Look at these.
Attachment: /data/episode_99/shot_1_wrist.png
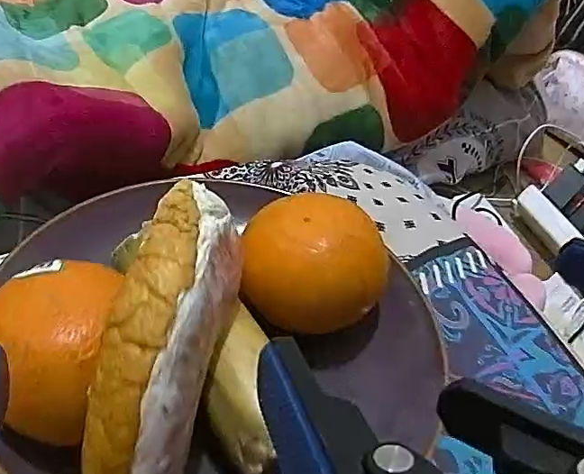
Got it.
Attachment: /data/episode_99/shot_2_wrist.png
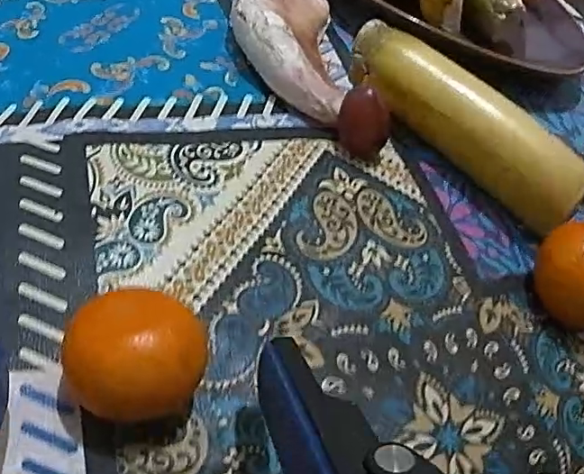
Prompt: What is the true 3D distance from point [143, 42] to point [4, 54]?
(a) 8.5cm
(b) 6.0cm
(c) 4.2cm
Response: b

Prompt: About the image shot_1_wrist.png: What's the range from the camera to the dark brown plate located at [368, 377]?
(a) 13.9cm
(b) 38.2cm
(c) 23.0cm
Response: c

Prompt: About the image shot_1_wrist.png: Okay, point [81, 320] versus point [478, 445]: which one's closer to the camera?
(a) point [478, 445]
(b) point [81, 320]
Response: a

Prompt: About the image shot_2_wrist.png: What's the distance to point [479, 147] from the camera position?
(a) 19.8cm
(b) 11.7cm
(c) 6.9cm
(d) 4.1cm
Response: a

